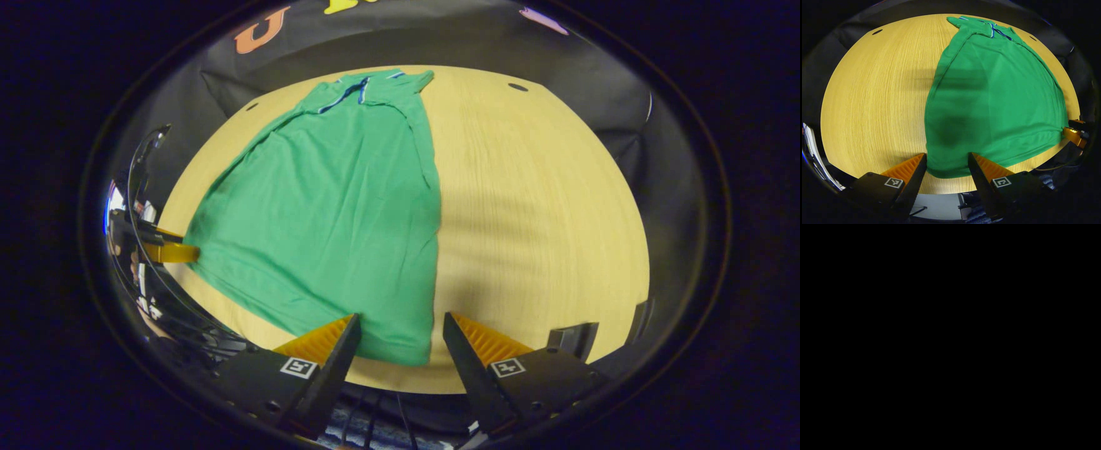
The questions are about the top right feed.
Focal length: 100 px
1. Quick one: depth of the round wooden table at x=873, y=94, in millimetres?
169 mm
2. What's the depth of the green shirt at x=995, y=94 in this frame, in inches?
6.9 in
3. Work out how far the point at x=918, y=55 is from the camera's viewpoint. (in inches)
7.5 in
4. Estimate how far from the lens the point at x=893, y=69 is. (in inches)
7.2 in
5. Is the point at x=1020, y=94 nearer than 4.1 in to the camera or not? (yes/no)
no
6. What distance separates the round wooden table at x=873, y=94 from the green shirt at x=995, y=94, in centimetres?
24.7 cm
